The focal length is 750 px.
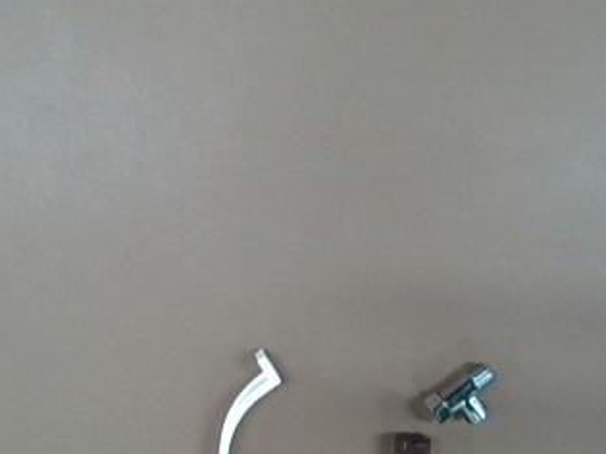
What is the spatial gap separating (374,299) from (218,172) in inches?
6.40

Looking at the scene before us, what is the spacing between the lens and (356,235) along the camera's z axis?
60.8 cm

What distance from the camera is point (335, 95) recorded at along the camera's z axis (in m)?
0.60

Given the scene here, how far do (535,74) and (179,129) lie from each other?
28.7 cm

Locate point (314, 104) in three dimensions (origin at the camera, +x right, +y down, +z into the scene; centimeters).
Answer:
(0.8, -9.5, 60.2)

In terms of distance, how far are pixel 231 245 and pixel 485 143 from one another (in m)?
0.22

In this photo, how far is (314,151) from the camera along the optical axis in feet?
1.98

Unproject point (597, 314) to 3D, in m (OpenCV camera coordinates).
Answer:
(0.245, 0.074, 0.625)

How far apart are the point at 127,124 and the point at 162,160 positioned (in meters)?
0.04

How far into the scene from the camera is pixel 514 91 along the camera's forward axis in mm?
613

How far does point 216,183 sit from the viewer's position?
23.57 inches

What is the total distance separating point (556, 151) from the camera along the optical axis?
0.62 m

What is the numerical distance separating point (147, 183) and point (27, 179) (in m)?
0.09

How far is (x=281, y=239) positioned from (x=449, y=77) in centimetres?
18.5

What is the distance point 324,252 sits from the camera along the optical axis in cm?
60.7

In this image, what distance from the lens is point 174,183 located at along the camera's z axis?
0.60 m

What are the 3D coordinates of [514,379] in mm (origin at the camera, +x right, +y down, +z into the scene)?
(177, 129, 622)

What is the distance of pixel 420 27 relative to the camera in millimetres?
605
